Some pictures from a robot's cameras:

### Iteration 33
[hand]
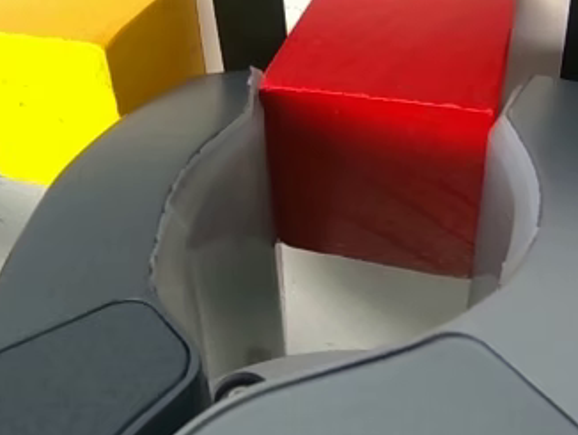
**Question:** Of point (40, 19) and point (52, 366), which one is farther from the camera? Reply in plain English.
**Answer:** Of point (52, 366) and point (40, 19), the more remote from the camera is point (40, 19).

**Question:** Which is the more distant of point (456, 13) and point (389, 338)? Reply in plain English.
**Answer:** Comparing point (389, 338) and point (456, 13), the more distant object is point (389, 338).


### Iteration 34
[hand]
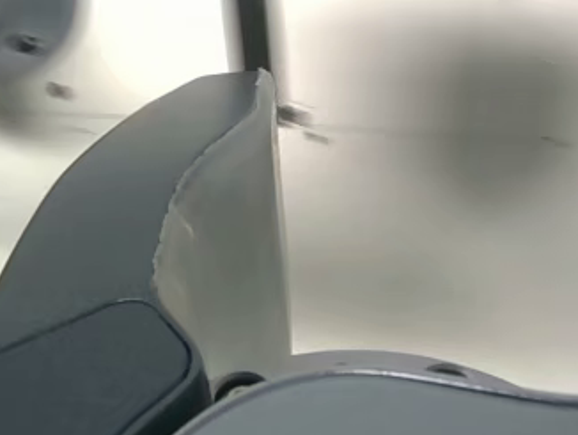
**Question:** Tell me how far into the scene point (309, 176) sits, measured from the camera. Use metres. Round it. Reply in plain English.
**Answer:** Point (309, 176) appears at a camera distance of 0.33 meters.

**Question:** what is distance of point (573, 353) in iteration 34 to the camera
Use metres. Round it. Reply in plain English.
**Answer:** In camera coordinates, point (573, 353) in iteration 34 has a depth of 0.36 meters.

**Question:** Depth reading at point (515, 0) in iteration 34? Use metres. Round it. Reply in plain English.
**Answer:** Relative to the camera, point (515, 0) in iteration 34 sits at a depth of 0.26 meters.

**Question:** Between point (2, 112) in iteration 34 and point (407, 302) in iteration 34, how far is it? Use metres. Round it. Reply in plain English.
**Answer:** The direct distance between point (407, 302) in iteration 34 and point (2, 112) in iteration 34 works out to 0.23 meters.

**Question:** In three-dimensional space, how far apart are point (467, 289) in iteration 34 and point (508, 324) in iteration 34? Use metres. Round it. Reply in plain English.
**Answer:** The vector from point (467, 289) in iteration 34 to point (508, 324) in iteration 34 has a length of 0.03 meters.

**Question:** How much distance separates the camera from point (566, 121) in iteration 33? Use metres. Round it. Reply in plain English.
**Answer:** The distance between the lens and point (566, 121) in iteration 33 is 0.10 meters.

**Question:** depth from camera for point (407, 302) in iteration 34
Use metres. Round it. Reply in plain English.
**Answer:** The distance from the camera to point (407, 302) in iteration 34 is 0.36 meters.

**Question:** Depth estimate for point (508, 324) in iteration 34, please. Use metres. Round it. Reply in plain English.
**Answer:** The range from the camera to point (508, 324) in iteration 34 is 0.36 meters.

